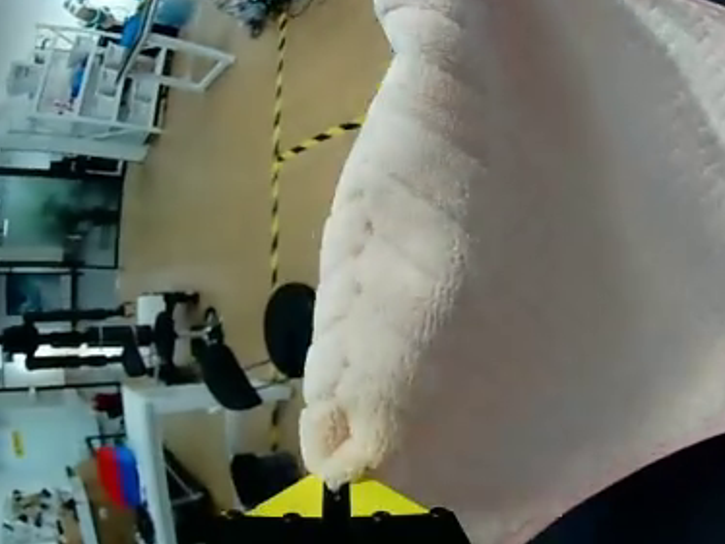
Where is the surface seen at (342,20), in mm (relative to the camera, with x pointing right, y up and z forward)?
(-70, 1184, 1659)

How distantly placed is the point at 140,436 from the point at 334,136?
4.619 feet

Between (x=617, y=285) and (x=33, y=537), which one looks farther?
(x=33, y=537)

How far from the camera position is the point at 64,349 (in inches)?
73.10

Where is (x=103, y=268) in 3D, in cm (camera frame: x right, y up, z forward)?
(-264.4, 9.9, 362.9)

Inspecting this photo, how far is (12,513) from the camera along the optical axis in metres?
1.811

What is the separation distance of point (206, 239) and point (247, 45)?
1.301 m

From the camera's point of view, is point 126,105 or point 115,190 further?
point 115,190

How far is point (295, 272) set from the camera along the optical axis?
1.744 metres

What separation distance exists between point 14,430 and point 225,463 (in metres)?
2.671

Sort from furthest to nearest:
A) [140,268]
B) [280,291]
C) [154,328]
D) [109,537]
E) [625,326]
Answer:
[140,268] → [154,328] → [109,537] → [280,291] → [625,326]

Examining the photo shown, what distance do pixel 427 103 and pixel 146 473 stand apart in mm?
1553

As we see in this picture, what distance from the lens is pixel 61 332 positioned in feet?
6.120

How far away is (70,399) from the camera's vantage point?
316.6 cm

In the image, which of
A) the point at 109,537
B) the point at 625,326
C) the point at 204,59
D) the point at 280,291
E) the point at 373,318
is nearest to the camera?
the point at 373,318

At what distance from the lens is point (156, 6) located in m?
1.901

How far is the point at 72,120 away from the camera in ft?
8.466

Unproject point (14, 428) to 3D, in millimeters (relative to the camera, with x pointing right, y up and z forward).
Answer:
(-3260, -1393, 2609)

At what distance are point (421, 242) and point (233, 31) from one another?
10.022ft

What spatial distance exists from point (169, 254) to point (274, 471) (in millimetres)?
1962

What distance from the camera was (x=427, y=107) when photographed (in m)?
0.120

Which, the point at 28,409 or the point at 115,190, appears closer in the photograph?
the point at 28,409

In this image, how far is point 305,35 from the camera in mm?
1856
